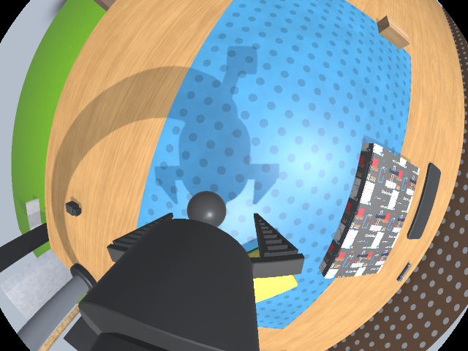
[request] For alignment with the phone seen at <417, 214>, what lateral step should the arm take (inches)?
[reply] Right by 14.5 in
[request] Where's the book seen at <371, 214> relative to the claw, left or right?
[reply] Right
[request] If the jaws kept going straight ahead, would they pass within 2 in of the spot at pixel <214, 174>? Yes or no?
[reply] Yes
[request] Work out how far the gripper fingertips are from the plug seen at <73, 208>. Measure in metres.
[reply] Around 0.242 m
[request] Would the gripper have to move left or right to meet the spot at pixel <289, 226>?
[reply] Right
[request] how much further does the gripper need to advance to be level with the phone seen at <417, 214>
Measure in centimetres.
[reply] Around 0.8 cm
